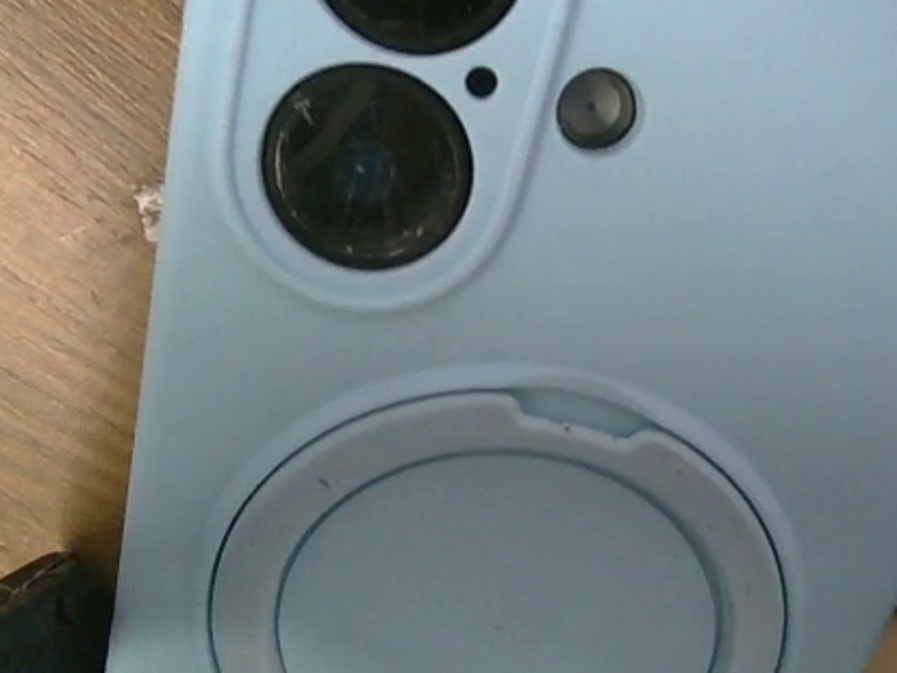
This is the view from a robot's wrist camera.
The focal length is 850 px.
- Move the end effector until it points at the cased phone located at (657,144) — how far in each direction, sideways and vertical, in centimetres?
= 1.2 right, 5.3 up
